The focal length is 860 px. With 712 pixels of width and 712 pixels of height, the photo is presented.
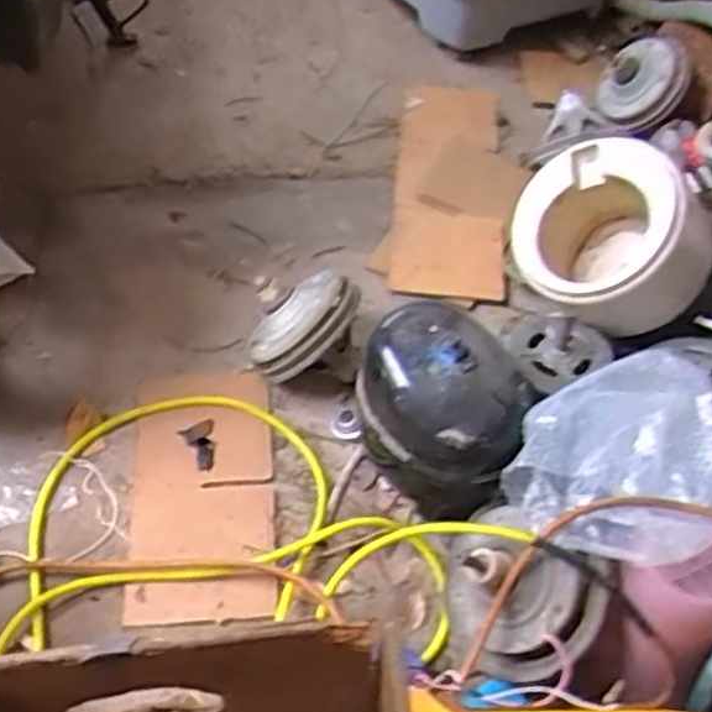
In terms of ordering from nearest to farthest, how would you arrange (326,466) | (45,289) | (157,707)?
1. (157,707)
2. (326,466)
3. (45,289)

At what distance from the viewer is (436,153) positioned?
136.1cm

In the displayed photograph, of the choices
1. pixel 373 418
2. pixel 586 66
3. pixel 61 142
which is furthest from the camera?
pixel 586 66

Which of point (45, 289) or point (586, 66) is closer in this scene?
point (45, 289)

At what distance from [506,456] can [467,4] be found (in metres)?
0.89

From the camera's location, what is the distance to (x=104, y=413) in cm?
91.4

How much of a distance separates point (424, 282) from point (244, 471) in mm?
359

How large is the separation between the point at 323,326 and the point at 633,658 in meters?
0.44

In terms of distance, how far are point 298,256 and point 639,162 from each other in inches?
17.27

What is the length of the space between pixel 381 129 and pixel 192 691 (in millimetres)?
1014

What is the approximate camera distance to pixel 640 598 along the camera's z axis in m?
0.70

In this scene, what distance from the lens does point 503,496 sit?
78.7cm

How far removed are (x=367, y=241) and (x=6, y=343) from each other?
47.3 centimetres

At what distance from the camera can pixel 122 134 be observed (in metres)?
1.22

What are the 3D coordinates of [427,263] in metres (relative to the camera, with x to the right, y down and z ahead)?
(0.092, -0.119, 1.115)

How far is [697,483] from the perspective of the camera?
765 millimetres

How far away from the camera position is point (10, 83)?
1.17 metres

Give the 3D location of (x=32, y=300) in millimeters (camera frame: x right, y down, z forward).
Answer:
(-381, -65, 1019)

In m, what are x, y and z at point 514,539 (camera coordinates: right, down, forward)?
(0.138, 0.160, 0.748)

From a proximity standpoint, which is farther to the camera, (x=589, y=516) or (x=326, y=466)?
(x=326, y=466)

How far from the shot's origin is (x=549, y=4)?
169.0 centimetres

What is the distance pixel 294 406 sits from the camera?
969 millimetres

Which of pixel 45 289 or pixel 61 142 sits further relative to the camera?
pixel 61 142
